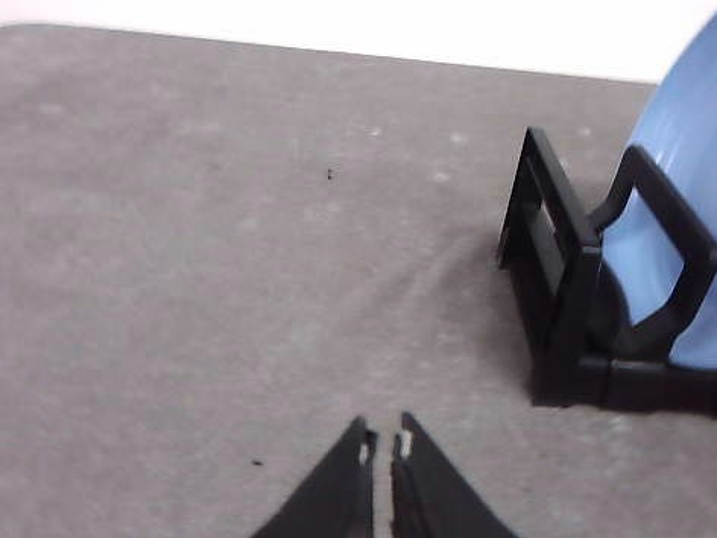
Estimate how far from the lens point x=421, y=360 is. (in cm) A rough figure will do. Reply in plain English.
From the viewpoint of this photo, point x=421, y=360 is 32 centimeters away.
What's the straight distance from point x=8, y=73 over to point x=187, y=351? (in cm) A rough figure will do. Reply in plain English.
A straight line from point x=8, y=73 to point x=187, y=351 would be 41 centimeters long.
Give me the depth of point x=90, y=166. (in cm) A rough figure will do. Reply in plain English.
Looking through the camera, point x=90, y=166 is about 46 centimeters away.
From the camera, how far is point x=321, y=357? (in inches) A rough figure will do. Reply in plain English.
The camera is separated from point x=321, y=357 by 12 inches.
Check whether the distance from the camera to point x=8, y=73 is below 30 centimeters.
nope
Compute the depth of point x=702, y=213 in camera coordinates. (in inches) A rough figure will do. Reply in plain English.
The estimated depth of point x=702, y=213 from the camera is 13 inches.
